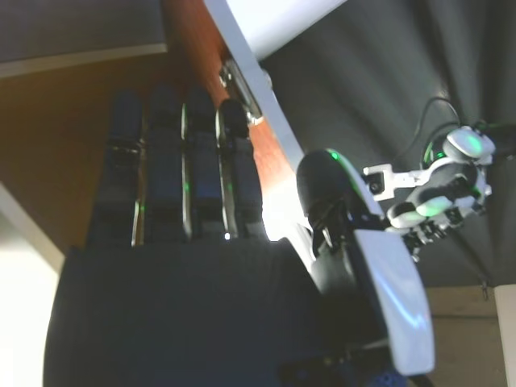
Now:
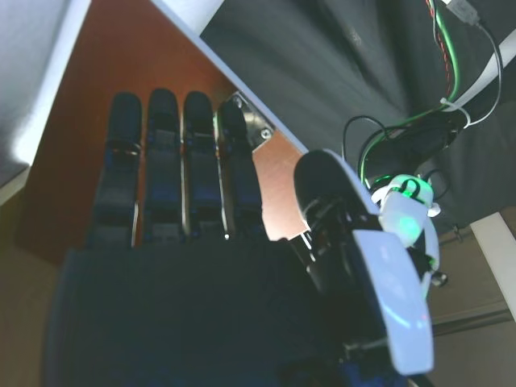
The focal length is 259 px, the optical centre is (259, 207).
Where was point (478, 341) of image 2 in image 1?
out of view
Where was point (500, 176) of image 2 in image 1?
out of view
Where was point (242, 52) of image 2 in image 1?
[347, 43]
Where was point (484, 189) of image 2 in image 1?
out of view
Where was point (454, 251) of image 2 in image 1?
[466, 329]
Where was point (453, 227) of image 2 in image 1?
[482, 283]
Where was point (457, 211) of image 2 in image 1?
[491, 267]
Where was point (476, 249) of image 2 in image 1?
[491, 335]
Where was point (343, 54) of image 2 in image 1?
[437, 74]
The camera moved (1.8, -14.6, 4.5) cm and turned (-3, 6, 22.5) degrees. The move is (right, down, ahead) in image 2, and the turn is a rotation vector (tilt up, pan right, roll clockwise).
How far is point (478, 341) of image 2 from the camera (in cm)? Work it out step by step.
In image 1: out of view, so can't triangulate
Estimated depth ≈ 140.7 cm
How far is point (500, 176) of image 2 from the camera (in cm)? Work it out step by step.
In image 1: out of view, so can't triangulate
Estimated depth ≈ 73.0 cm
